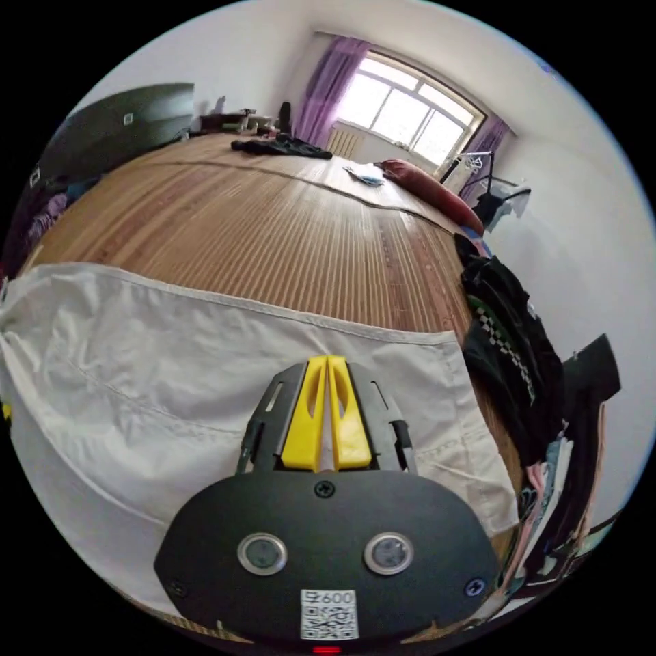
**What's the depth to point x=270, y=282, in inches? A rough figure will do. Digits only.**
10

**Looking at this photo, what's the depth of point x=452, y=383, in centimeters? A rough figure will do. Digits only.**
22

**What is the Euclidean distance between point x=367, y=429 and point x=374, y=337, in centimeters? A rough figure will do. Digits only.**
18

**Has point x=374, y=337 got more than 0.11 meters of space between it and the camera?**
Yep

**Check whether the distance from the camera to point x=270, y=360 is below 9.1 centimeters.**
Nope

